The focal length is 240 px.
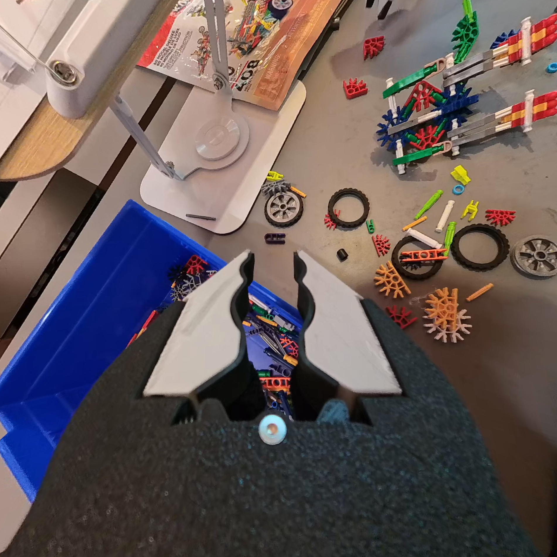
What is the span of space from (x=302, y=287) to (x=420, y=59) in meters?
0.35

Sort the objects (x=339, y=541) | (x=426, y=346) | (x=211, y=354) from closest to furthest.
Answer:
1. (x=339, y=541)
2. (x=211, y=354)
3. (x=426, y=346)

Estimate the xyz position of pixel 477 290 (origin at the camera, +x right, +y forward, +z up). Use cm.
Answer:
(18.3, 21.9, -1.1)

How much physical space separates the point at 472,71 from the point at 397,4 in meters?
0.19

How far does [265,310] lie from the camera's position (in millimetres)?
251

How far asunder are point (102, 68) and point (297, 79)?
25.6 centimetres

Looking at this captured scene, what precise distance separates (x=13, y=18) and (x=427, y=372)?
24.2 cm

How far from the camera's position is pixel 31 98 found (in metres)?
0.13

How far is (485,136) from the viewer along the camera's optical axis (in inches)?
8.92

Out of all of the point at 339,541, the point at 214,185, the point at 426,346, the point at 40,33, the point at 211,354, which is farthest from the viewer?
the point at 214,185

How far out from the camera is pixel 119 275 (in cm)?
22.3

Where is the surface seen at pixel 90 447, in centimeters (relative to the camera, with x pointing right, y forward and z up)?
(-4.1, 5.2, -3.7)

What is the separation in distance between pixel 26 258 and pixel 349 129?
19.15 inches

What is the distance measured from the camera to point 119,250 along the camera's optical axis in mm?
211

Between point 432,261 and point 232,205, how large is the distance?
227 millimetres

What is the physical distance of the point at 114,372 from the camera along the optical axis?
0.07m

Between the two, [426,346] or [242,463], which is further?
[426,346]

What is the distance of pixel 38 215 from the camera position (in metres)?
0.36

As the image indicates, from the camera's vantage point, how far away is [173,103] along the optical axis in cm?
34.8

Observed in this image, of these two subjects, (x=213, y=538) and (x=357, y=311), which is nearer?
(x=213, y=538)

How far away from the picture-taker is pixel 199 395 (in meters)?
0.06

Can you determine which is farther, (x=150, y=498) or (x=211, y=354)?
(x=211, y=354)

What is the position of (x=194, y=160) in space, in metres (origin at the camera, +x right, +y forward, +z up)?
(-0.112, 0.311, 0.156)
